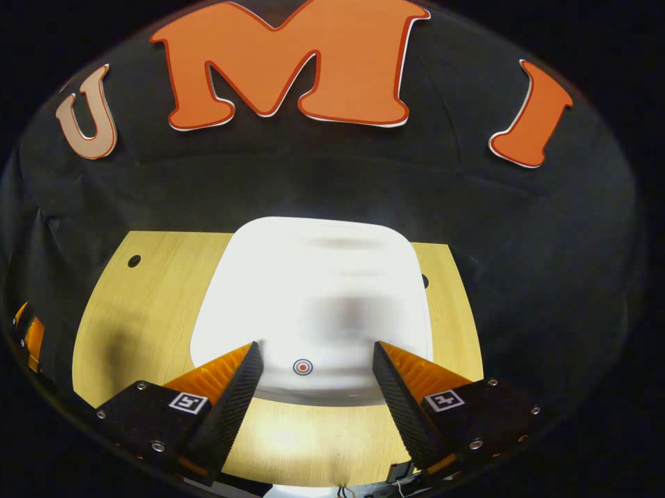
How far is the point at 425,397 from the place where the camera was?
67mm

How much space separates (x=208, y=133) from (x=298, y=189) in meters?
0.188

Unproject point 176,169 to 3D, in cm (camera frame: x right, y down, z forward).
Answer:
(-26.8, -16.4, 29.7)

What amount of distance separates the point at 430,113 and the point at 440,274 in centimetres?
42.6

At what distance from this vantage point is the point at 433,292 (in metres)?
0.473

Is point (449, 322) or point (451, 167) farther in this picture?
point (449, 322)

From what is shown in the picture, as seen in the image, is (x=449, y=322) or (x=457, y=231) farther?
(x=457, y=231)

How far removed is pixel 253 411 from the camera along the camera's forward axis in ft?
0.794

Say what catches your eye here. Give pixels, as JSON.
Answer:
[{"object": "lid", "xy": [312, 297]}]

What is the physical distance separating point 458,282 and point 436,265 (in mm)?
79

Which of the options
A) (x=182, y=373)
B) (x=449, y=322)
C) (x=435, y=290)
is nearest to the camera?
(x=182, y=373)

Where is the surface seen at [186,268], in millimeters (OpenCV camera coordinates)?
(-320, 48, 413)

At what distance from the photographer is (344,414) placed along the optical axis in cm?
25.3

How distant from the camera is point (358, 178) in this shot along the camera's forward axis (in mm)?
350

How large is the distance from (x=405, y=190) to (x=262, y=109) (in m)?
0.278

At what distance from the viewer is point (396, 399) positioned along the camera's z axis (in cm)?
8.5

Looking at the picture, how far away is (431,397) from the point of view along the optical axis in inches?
2.60

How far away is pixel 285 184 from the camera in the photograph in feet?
1.166
